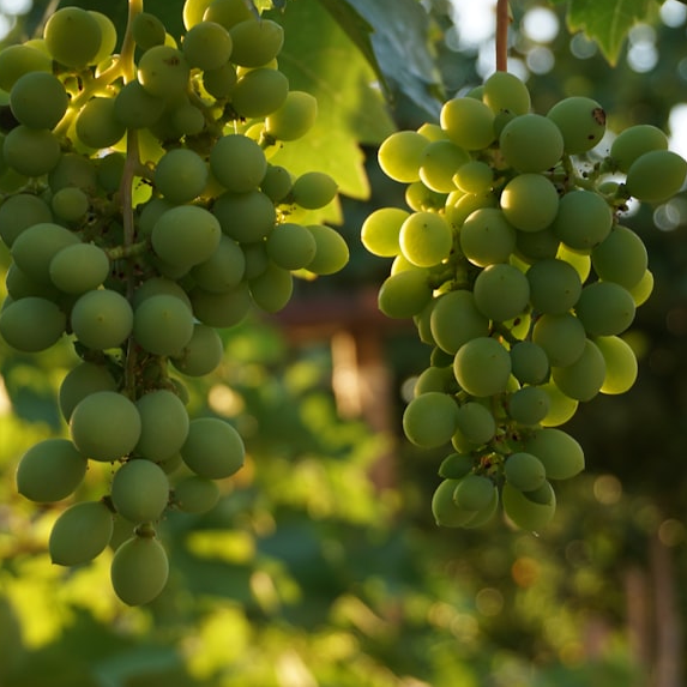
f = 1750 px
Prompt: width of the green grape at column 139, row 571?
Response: Approx. 15 mm.

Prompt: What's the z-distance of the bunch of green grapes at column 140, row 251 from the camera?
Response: Approx. 463 mm.

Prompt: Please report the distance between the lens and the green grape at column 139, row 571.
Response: Approx. 450 mm.

